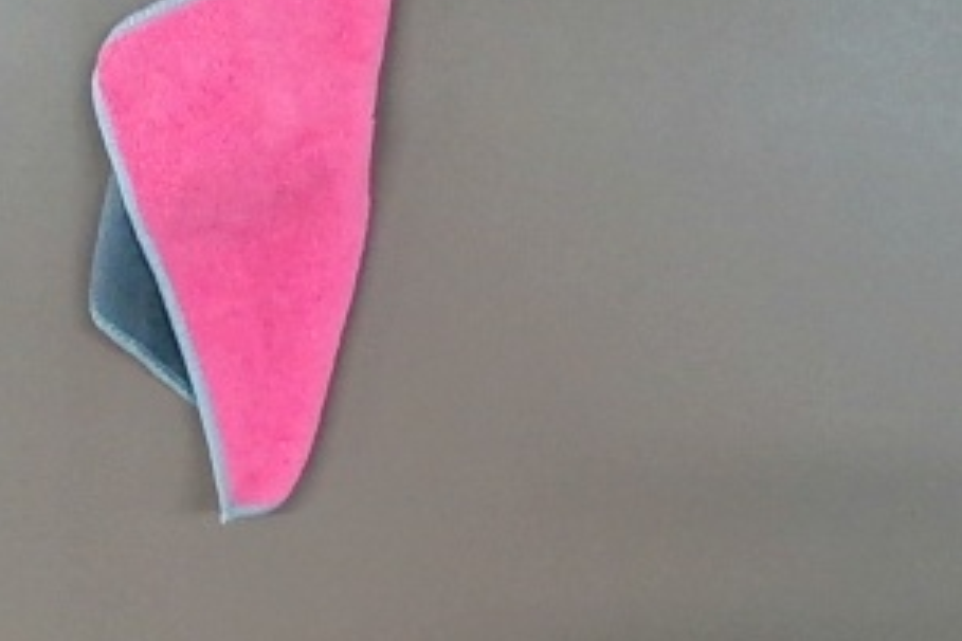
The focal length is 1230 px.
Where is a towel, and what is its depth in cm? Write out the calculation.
Position in the image: (233, 90)
Edge pixels: (103, 139), (368, 167)
Span in pixels = sqrt((368 - 103)**2 + (167 - 139)**2) = 266 px
Real span ~ 11.8 cm
Distance from the camera = focal length * real span / span in pixels = 1230 * 11.8 / 266 = 54.6 cm
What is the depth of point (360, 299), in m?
0.571
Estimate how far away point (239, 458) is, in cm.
58.2
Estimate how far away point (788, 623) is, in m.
0.605
